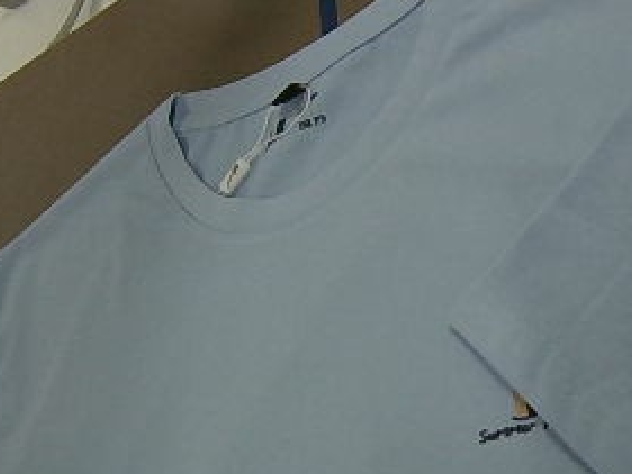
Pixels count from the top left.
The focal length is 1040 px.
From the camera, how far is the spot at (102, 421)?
51.2 cm.
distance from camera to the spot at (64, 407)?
53.6 cm.
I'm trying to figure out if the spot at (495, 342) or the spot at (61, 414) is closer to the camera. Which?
The spot at (495, 342).
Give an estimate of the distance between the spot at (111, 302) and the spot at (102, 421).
6.5 cm.
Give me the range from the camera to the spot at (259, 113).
53.2 cm.
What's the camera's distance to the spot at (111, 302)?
54.6 cm.
